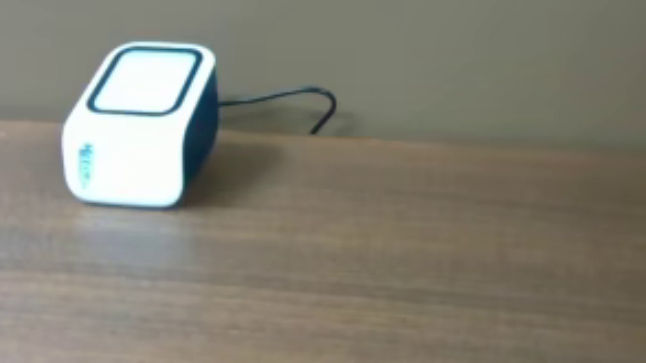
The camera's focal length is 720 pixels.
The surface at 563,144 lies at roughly 24 inches from the camera.
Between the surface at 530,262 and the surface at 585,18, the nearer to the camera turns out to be the surface at 530,262.
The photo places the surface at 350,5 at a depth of 23 inches.
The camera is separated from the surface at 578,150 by 24 inches.
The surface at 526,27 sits 22 inches from the camera.
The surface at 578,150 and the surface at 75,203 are 16 inches apart.
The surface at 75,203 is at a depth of 22 inches.
